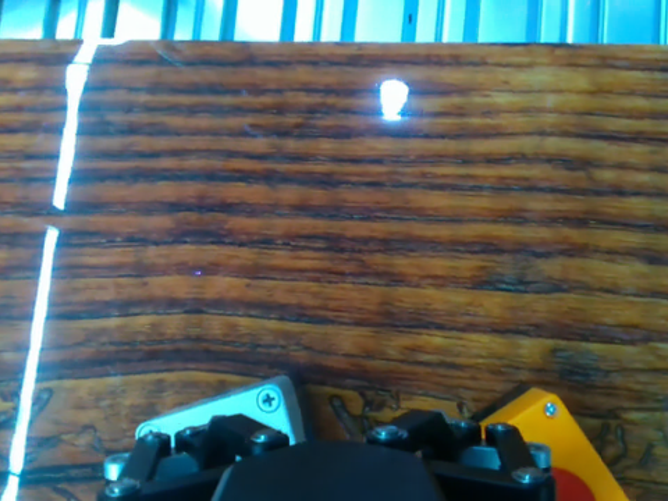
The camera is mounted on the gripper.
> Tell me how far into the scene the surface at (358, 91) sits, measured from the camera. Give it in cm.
The camera is separated from the surface at (358, 91) by 40.6 cm.
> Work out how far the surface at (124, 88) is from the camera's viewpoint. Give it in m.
The z-distance from the camera to the surface at (124, 88) is 0.415 m.
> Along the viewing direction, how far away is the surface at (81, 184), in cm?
From the lens, the surface at (81, 184) is about 40.9 cm away.
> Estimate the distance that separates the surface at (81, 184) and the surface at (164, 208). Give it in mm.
From the surface at (81, 184) to the surface at (164, 208) it is 57 mm.
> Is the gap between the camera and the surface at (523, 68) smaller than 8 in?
No.
